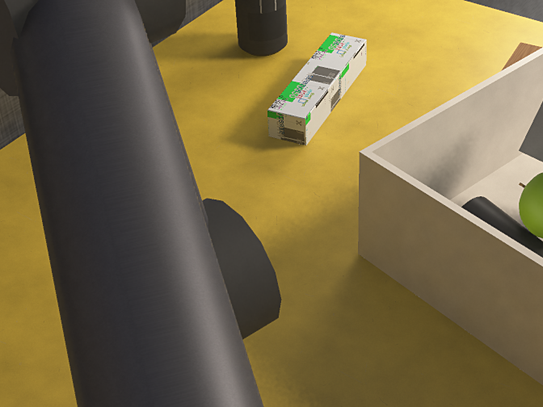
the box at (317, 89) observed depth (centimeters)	110.3
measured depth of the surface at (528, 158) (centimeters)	104.3
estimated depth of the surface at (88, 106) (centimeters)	45.6
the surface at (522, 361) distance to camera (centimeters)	82.1
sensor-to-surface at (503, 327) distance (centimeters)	82.1
